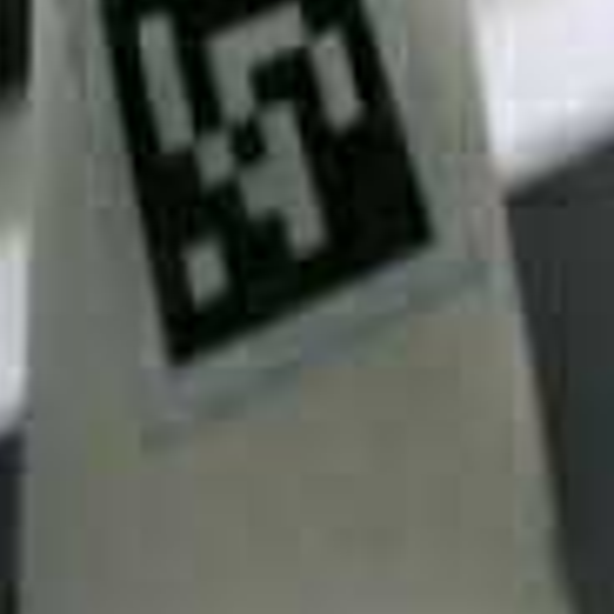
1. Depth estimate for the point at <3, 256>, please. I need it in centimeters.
16.9 cm
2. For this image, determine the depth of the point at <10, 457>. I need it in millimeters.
216 mm
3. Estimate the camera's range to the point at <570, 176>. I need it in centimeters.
22.6 cm
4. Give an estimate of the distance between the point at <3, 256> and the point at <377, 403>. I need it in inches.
4.3 in
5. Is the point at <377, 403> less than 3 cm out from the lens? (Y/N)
N
